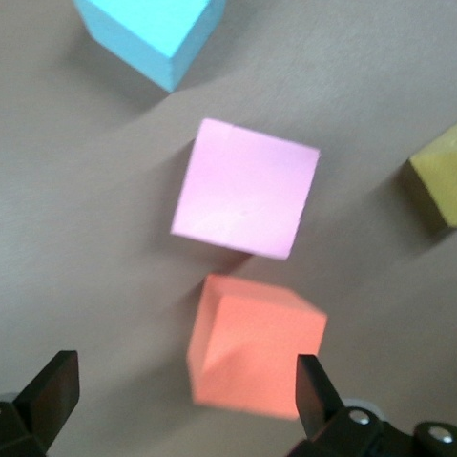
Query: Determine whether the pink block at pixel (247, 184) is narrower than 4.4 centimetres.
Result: nope
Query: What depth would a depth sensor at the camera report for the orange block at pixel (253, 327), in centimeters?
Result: 19.6 centimetres
